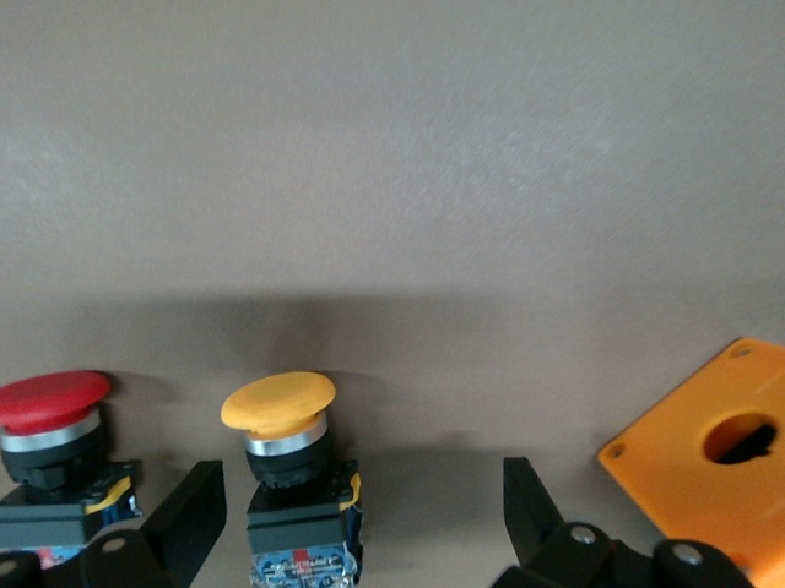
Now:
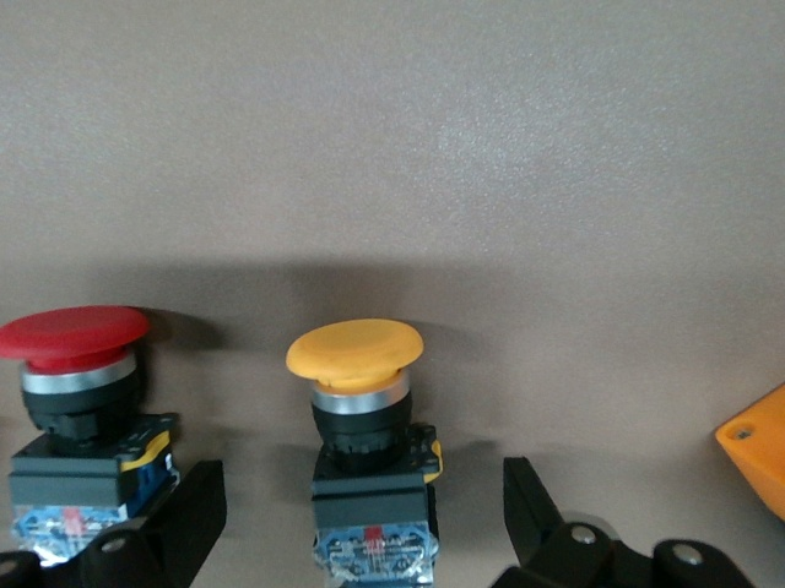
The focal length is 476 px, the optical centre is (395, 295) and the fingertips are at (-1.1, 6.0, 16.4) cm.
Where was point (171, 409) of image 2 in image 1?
[132, 456]
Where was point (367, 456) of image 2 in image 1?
[290, 489]
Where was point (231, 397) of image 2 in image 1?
[184, 442]
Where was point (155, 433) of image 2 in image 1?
[116, 478]
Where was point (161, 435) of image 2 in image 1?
[122, 480]
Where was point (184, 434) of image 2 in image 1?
[145, 476]
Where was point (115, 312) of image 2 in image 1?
[80, 378]
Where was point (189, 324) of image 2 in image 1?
[145, 380]
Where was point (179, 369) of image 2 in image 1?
[138, 420]
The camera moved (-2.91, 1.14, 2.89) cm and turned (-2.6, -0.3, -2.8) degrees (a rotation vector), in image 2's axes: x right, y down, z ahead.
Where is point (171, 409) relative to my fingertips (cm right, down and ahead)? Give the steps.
Same point in image 1: (132, 456)
Lens distortion: small
Corrected for the turn = (132, 456) rotated by (2.6, 0.3, 2.8) degrees = (132, 419)
Disparity in x = 132 − 171 = -39 px
Pixels from centre = 132 − 395 = -263 px
Depth = (focal length × move right − pixels from centre × move ahead) ÷ disparity = (476 × (-2.91) − (-263) × 2.89) ÷ (-39) = (-1385.16 − (-760.07)) ÷ (-39) = -625.09 ÷ (-39) = 16.0 cm
Right of the camera = (x − centre x) × depth ÷ focal length = (171 − 395) × 16.0 ÷ 476 = -7.5 cm
Down from the camera = (y − centre y) × depth ÷ focal length = (409 − 295) × 16.0 ÷ 476 = 3.8 cm
From the fingertips = (right, down, depth) − fingertips = (-7.5, 3.8, 16.0) − (-1.1, 6.0, 16.4) = (-6.4, -2.2, -0.4) cm
If I closed now, would that point be between the fingertips? no
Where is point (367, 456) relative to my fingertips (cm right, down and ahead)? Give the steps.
Same point in image 1: (290, 489)
Lens distortion: small
Corrected for the turn = (290, 489) rotated by (2.6, 0.3, 2.8) degrees = (286, 459)
Disparity in x = 286 − 367 = -81 px
Pixels from centre = 286 − 395 = -109 px
Depth = (focal length × move right − pixels from centre × move ahead) ÷ disparity = (476 × (-2.91) − (-109) × 2.89) ÷ (-81) = (-1385.16 − (-315.01)) ÷ (-81) = -1070.15 ÷ (-81) = 13.2 cm
Right of the camera = (x − centre x) × depth ÷ focal length = (367 − 395) × 13.2 ÷ 476 = -0.8 cm
Down from the camera = (y − centre y) × depth ÷ focal length = (456 − 295) × 13.2 ÷ 476 = 4.5 cm
From the fingertips = (right, down, depth) − fingertips = (-0.8, 4.5, 13.2) − (-1.1, 6.0, 16.4) = (0.3, -1.5, -3.2) cm
If I closed now, would that point be between the fingertips? no
